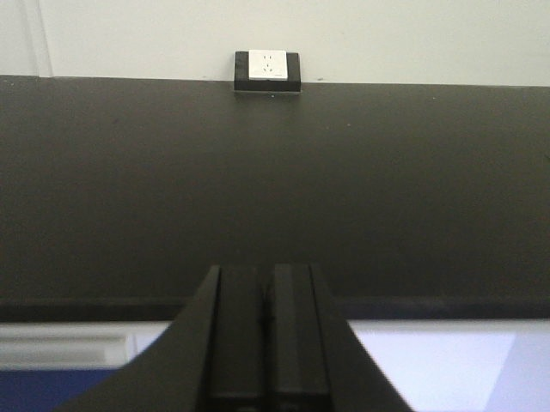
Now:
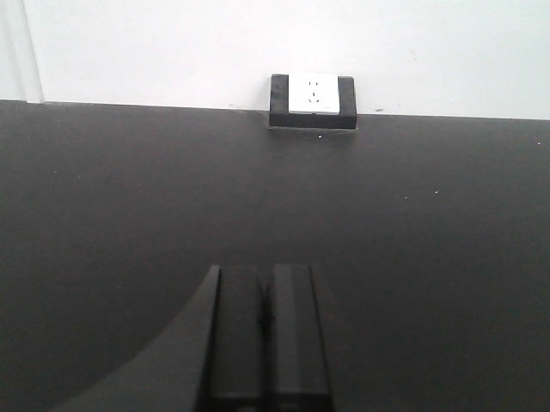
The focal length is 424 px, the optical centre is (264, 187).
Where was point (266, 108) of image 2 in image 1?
[232, 78]
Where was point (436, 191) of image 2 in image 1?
[351, 125]
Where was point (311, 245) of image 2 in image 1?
[260, 151]
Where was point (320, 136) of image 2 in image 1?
[272, 95]
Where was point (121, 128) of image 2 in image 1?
[119, 92]
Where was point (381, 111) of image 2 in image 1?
[322, 80]
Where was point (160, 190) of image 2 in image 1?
[155, 127]
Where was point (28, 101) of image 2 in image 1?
[40, 76]
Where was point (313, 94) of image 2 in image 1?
[267, 65]
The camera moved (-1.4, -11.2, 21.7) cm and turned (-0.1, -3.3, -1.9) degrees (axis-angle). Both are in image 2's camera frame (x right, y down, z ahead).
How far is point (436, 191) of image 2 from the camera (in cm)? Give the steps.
Match in image 1: (351, 125)
Lens distortion: small
Without the rotation = (351, 125) rotated by (0.1, 3.3, 1.9) degrees = (379, 127)
Parallax in y = 127 - 191 = -64 px
Pixels from centre = 127 - 187 = -60 px
Depth = (focal length × move down - pixels from centre × move ahead) / parallax = (424 × (-11.2) - (-60) × 21.7) / (-64) = (-4748.8 - (-1302)) / (-64) = -3446.8 / (-64) = 53.9 cm
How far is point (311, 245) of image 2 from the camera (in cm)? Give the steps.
Match in image 1: (260, 151)
Lens distortion: small
Without the rotation = (260, 151) rotated by (0.1, 3.3, 1.9) degrees = (286, 151)
Parallax in y = 151 - 245 = -94 px
Pixels from centre = 151 - 187 = -36 px
Depth = (focal length × move down - pixels from centre × move ahead) / parallax = (424 × (-11.2) - (-36) × 21.7) / (-94) = (-4748.8 - (-781.2)) / (-94) = -3967.6 / (-94) = 42.2 cm
